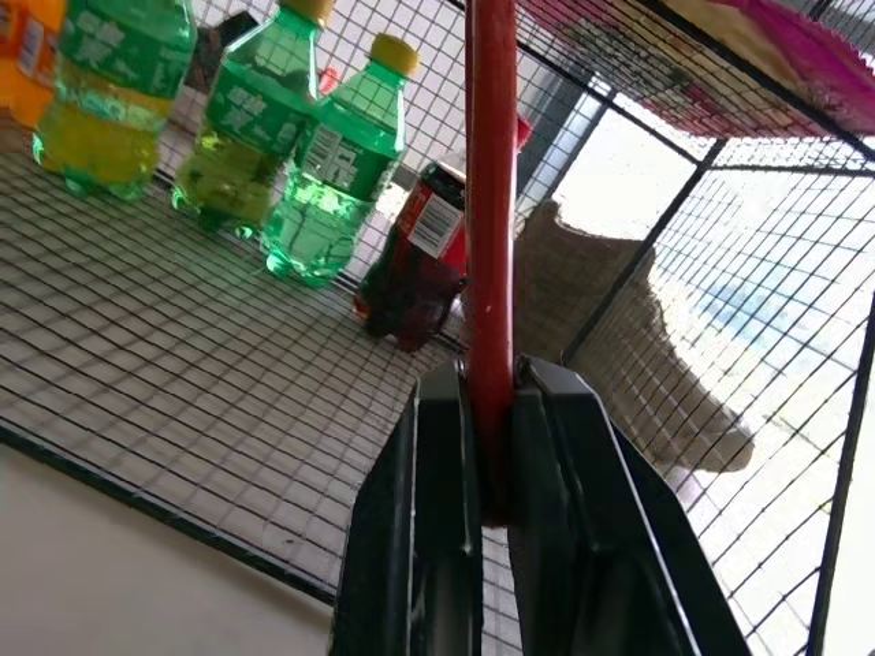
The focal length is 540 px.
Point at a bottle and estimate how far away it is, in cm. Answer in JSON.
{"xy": [350, 146], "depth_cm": 29.6}
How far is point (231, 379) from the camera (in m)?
0.218
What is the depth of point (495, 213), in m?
0.077
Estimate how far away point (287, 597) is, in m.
0.149
